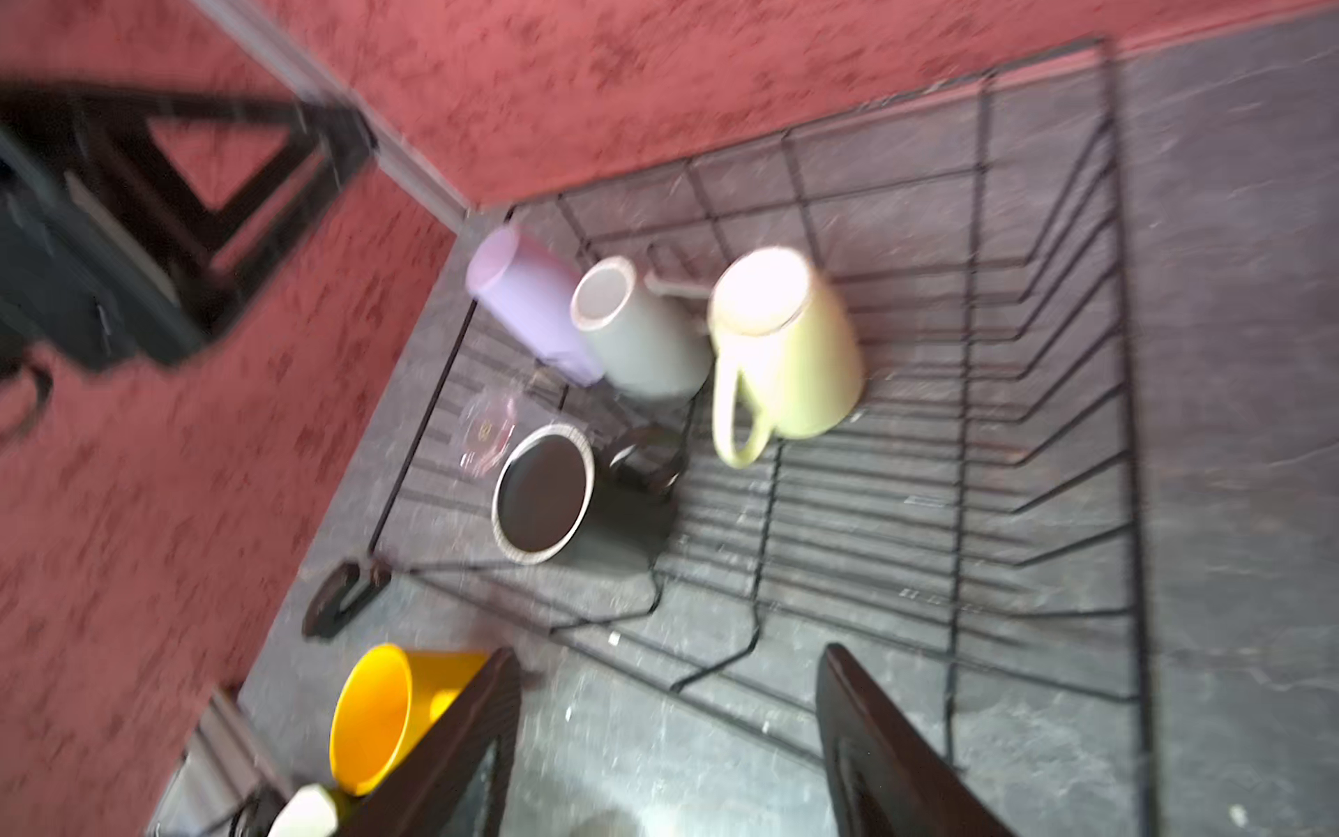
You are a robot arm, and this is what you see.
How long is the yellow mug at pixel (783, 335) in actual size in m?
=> 0.117 meters.
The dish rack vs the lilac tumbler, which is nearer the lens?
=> The dish rack.
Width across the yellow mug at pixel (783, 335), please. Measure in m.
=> 0.081 meters.
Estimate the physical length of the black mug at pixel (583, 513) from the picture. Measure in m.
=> 0.125 meters.
